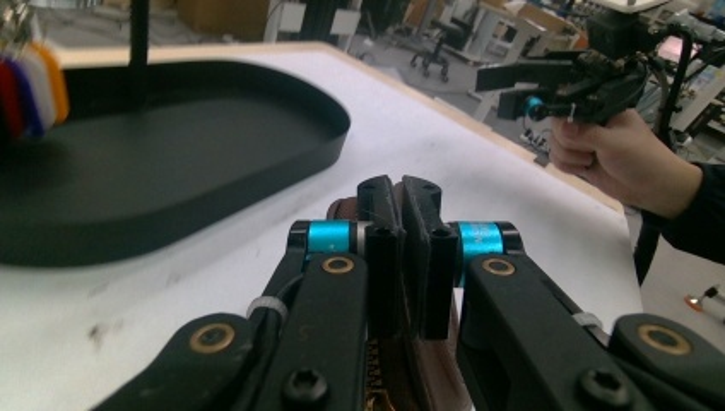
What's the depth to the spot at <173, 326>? About 17.0 cm
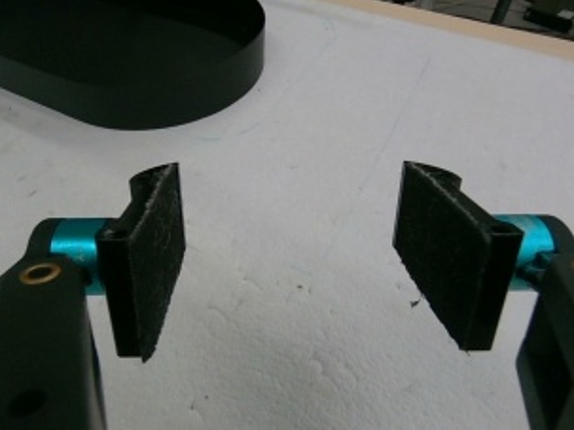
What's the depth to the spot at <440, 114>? About 25.7 cm
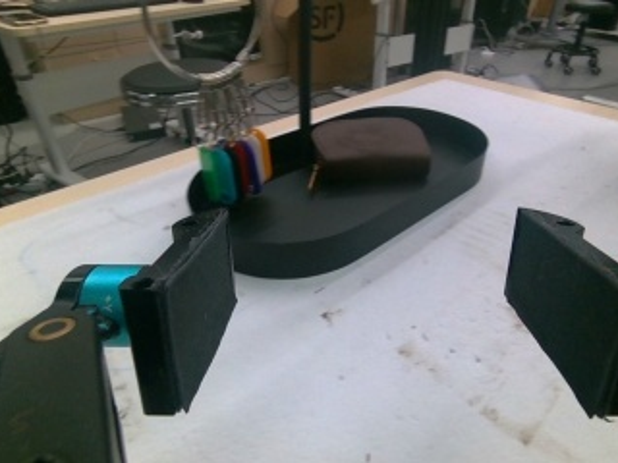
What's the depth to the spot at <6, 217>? About 36.6 cm
